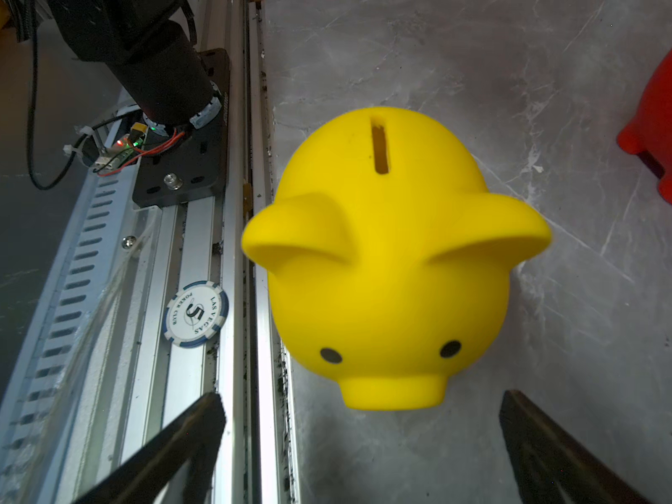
> What would the snout measure tip to tip?
[A] 3 centimetres
[B] 26 centimetres
[C] 7 centimetres
[D] 13 centimetres
A
> Tell me how far into the scene the snout sits, measured from the camera.
[A] 13 centimetres
[B] 9 centimetres
[C] 6 centimetres
B
